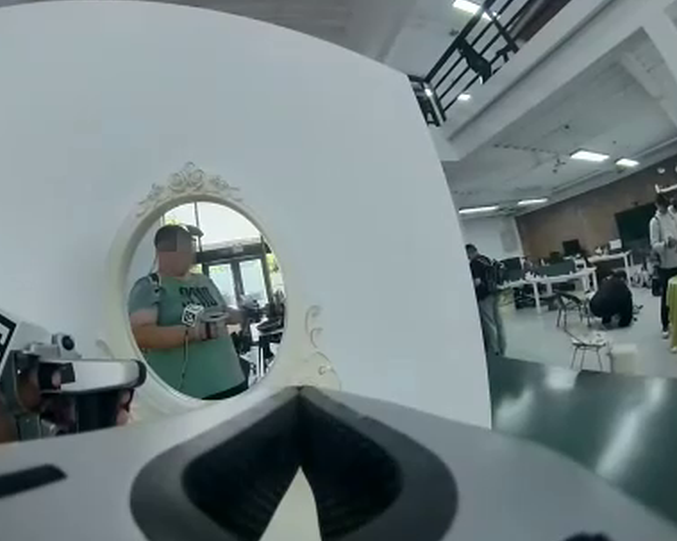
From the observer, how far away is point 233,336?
69.2 centimetres

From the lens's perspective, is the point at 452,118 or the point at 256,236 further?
the point at 452,118

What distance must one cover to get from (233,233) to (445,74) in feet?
12.24

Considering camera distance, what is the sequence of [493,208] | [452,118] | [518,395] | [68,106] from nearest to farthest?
[68,106], [518,395], [452,118], [493,208]

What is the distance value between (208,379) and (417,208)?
846mm

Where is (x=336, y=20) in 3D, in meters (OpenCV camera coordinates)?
(0.095, -3.799, 3.206)

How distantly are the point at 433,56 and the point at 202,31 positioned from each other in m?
5.09

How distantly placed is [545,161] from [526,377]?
10.633ft

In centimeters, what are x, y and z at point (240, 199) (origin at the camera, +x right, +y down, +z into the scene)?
(-26.7, -19.7, 69.0)

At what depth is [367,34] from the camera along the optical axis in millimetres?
3536

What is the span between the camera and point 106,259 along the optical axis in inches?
21.64

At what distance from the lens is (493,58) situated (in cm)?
234.9

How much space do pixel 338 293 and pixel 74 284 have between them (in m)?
0.72

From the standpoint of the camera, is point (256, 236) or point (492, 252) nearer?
point (256, 236)

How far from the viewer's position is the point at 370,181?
0.85m

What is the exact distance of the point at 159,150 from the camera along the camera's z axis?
625 mm

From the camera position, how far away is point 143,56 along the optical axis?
24.66 inches

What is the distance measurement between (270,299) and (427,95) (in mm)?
3563

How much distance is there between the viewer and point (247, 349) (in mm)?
700

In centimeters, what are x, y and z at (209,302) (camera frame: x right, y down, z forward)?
(-34.9, 9.1, 68.2)

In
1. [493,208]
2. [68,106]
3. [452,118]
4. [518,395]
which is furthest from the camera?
[493,208]

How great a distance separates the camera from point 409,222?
0.89m

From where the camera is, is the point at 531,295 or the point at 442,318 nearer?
the point at 442,318
